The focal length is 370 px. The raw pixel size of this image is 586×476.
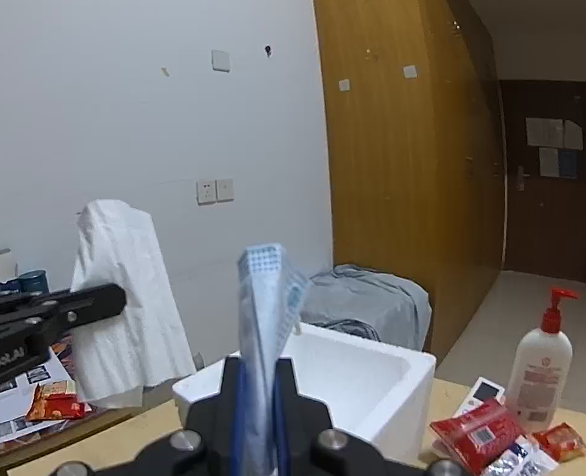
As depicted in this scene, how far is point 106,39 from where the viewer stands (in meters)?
0.979

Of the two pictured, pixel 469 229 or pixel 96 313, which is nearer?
pixel 96 313

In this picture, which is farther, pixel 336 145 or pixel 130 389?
pixel 336 145

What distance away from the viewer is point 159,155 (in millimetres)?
1185

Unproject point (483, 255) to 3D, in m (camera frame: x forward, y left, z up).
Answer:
(2.621, -1.488, -0.108)

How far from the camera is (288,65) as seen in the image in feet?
5.402

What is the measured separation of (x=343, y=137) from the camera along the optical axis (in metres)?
1.850

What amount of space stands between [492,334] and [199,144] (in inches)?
85.72

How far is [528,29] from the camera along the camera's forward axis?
2.836m

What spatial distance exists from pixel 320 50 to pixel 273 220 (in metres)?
0.989

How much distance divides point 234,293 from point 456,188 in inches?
50.40

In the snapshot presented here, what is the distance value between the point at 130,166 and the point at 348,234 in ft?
3.883

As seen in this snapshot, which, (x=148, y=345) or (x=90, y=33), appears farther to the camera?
(x=90, y=33)

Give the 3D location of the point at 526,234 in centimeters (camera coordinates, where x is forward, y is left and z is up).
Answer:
(342.0, -251.5, 10.0)

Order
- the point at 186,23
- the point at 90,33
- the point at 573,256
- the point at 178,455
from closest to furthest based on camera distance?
the point at 178,455
the point at 90,33
the point at 186,23
the point at 573,256

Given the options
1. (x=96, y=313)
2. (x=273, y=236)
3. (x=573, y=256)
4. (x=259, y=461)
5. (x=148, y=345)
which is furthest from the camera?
(x=573, y=256)

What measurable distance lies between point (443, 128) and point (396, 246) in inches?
24.53

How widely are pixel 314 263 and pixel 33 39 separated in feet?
5.214

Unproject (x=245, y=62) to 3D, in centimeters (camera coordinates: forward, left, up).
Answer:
(144.1, 18.5, 74.5)

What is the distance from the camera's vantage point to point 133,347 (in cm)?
19.6

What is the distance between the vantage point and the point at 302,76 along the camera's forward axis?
173.1 cm

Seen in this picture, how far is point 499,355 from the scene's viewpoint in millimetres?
1945

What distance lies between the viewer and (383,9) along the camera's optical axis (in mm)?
1544
